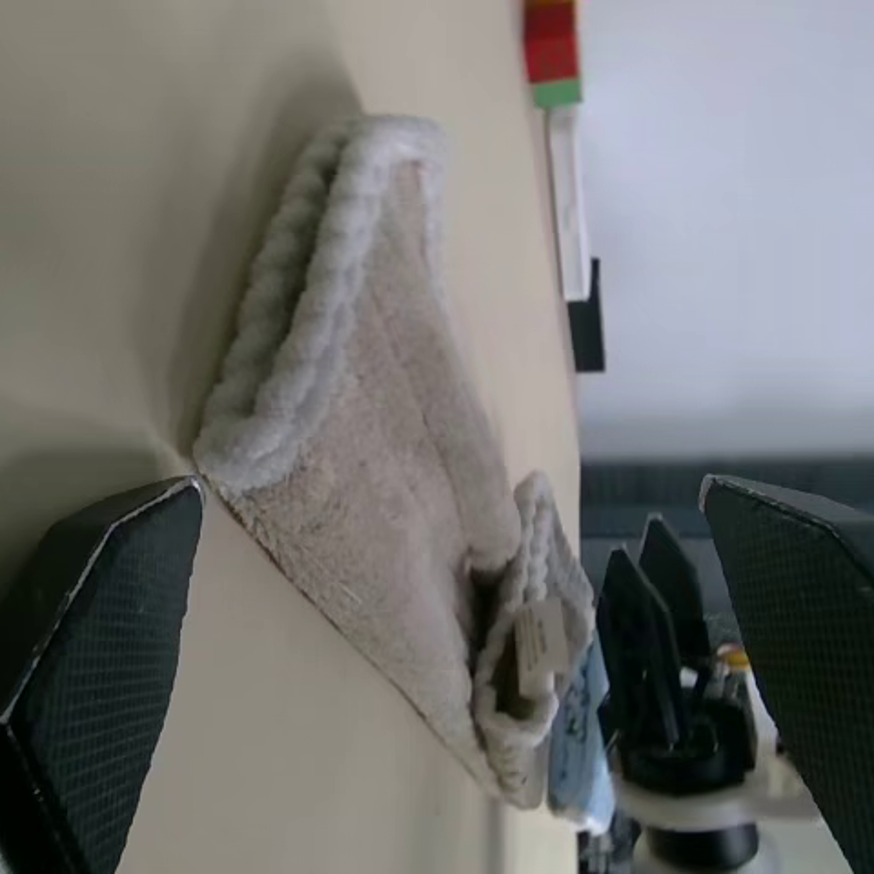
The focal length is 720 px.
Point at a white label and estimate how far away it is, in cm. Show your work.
Position in the image: (539, 627)
Opposite edges: (538, 604), (546, 693)
Apparent size = √((546 - 538)² + (693 - 604)²) = 89 px
True size ≈ 3.0 cm
Distance = focal length × true size / apparent size = 720 × 3.0 / 89 = 24.3 cm
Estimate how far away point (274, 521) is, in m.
0.115
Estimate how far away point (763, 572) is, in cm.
8.5
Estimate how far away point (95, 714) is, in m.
0.066
